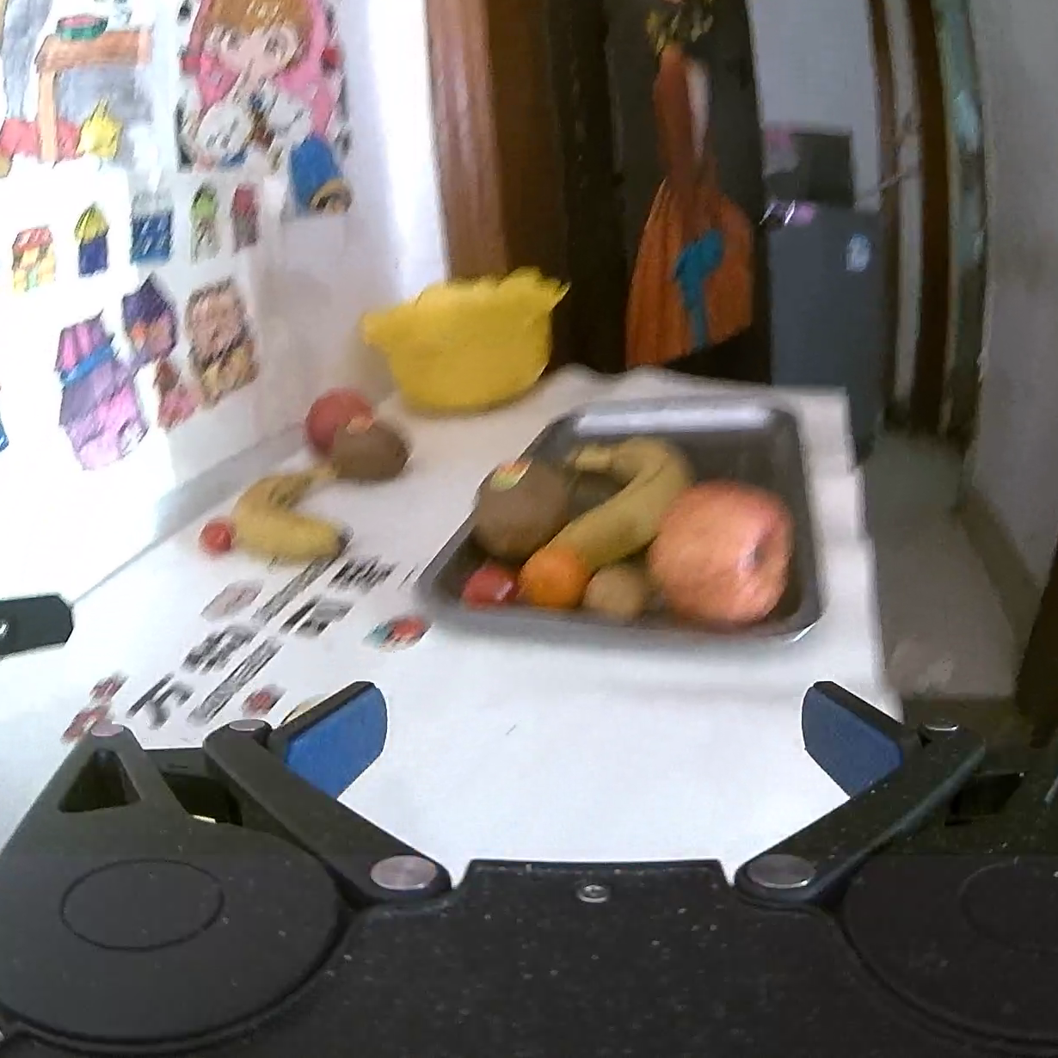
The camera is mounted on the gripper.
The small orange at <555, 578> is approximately 31 millimeters in width.
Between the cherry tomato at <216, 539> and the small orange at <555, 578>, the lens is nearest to the small orange.
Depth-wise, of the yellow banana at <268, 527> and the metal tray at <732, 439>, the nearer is the yellow banana.
